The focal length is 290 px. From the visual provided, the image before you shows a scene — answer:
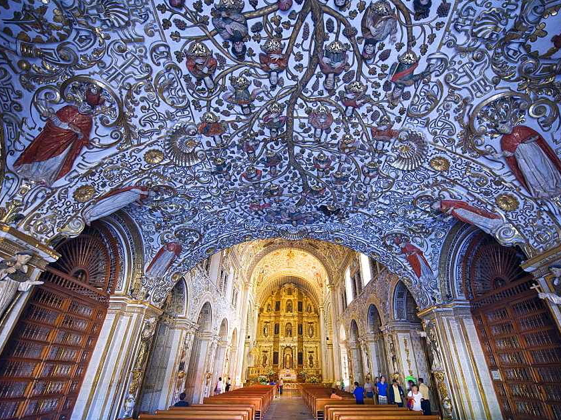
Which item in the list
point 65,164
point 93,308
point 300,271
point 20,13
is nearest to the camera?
point 20,13

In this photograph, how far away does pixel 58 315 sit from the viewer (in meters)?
5.56

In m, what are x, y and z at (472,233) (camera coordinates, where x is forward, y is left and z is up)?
(6.54, -4.52, -0.54)

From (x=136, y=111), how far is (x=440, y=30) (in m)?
4.32

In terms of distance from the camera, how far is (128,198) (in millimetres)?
5817

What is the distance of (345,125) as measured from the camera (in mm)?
4848

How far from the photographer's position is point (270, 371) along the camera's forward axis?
88.8 ft

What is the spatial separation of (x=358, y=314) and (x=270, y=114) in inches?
434

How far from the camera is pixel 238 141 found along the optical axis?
5240mm

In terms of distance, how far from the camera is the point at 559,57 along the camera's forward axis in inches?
133

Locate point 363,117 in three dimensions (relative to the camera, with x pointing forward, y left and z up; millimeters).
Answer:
(4648, -1369, 1521)

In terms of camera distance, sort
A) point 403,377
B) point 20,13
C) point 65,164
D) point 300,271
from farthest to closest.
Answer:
point 300,271, point 403,377, point 65,164, point 20,13

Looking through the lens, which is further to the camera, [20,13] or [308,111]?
[308,111]

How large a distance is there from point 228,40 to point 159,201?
3.90 meters

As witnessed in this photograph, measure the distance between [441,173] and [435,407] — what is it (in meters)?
7.47

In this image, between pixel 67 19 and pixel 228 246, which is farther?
pixel 228 246

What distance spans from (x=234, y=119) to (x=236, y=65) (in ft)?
3.17

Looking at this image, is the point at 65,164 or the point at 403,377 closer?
the point at 65,164

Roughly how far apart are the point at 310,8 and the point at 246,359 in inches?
980

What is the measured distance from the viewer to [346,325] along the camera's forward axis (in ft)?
50.9

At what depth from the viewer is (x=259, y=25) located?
3.58m

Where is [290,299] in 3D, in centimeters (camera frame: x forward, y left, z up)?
(3118, -121, -972)

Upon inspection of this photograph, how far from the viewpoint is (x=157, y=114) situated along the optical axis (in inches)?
181
